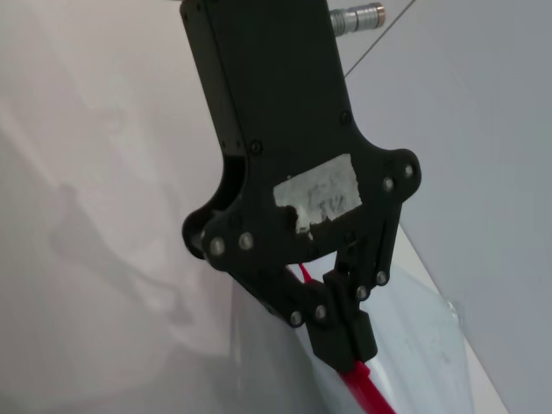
From this vantage point, how far off is the spot at pixel (467, 254) in meters?
Answer:
0.473 m
How far off is the spot at pixel (399, 38) from whoever took this picture in meters?
Answer:
0.516 m
I'd like the distance from the camera to the spot at pixel (438, 270). (in meters)
Answer:
0.496 m
Identify whichever of the spot at pixel (495, 156) and the spot at pixel (411, 206) lies farther from the camera.
Answer:
the spot at pixel (411, 206)
What's the distance from my viewpoint to the spot at pixel (375, 98) in meters?
Answer:
0.546 m
I want to know how far the spot at pixel (435, 149) is from the camera. (in meters)
Answer:
0.494 m
The spot at pixel (375, 98) and the spot at pixel (435, 149): distance in meters?
Answer:
0.091 m
